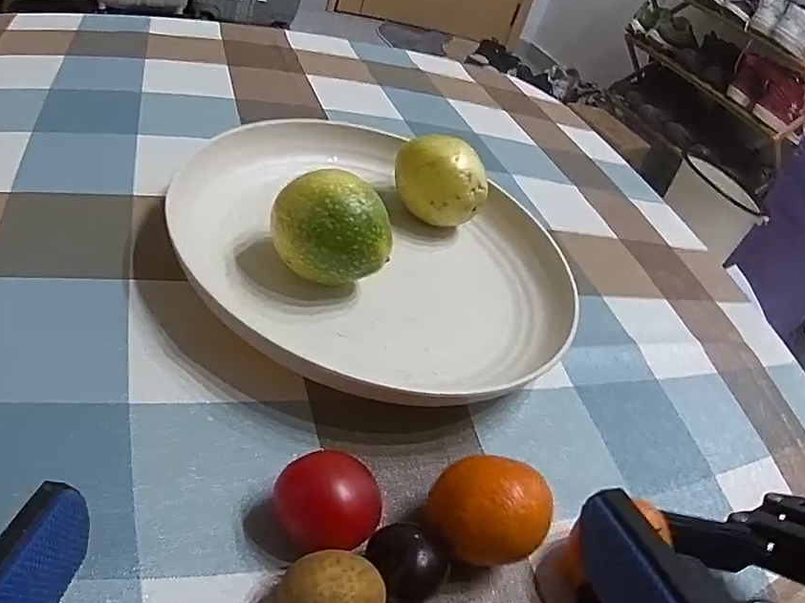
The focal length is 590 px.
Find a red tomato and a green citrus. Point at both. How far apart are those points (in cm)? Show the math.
Red tomato: at (324, 493), depth ≈ 16.2 cm
Green citrus: at (329, 226), depth ≈ 23.1 cm
Gap in the image plane ≈ 8.6 cm
Depth gap = 23.1 − 16.2 = 6.9 cm
Distance = √(gap in the image plane² + depth gap²) = √(8.6² + 6.9²) = 11.0 cm
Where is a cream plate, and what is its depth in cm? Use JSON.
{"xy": [467, 312], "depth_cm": 27.6}
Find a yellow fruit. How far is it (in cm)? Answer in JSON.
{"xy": [329, 592], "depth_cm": 14.1}
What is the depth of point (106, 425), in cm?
18.7
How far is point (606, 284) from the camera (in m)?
0.340
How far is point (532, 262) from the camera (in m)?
0.302
